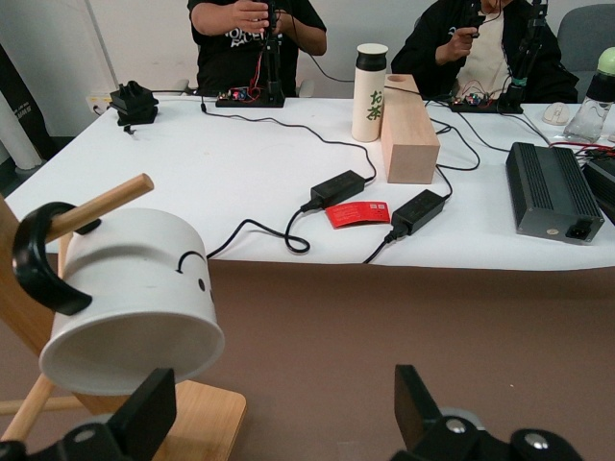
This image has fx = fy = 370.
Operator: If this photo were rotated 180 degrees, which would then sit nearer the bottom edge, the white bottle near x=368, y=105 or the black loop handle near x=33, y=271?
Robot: the white bottle
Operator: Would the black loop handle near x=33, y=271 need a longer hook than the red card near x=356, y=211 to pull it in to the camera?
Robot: no
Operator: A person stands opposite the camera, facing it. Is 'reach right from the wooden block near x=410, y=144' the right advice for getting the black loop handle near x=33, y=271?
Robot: yes
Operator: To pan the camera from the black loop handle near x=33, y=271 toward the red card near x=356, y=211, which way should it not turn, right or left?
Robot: left
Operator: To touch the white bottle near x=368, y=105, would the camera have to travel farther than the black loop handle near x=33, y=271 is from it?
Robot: yes
